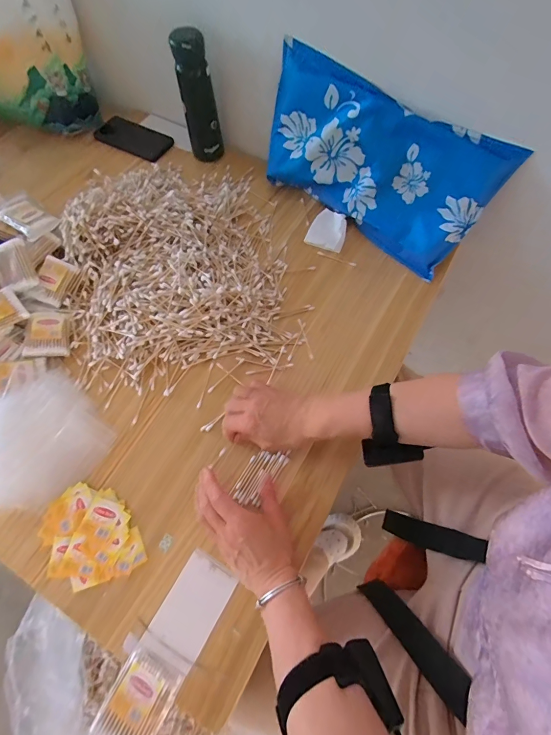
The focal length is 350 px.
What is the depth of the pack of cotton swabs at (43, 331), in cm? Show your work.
Edges: (24, 334), (70, 334)
Actual size ≈ 6.6 cm
Size in the image = 70 − 24 = 46 px
Depth = focal length × actual size / size in the image = 350 × 6.6 / 46 = 50.2 cm
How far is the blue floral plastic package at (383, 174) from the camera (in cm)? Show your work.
Edges: (282, 40), (528, 157)
Actual size ≈ 43.7 cm
Size in the image = √((528 − 282)² + (157 − 40)²) = 272 px
Depth = focal length × actual size / size in the image = 350 × 43.7 / 272 = 56.2 cm
